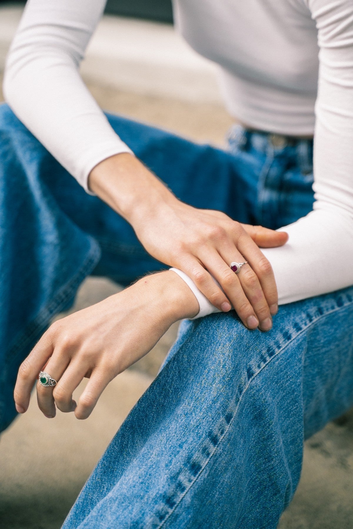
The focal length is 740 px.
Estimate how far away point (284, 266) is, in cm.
82.3
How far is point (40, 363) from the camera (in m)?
0.75
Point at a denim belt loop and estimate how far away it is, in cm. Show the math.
Location: (305, 156)
Opposite edges: (304, 140), (306, 174)
Size in pixels = sqrt((306 - 304)**2 + (174 - 140)**2) = 34 px
Physical size ~ 5.0 cm
Distance from the camera = focal length * physical size / size in pixels = 740 * 5.0 / 34 = 108.8 cm
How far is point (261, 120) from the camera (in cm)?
109.7
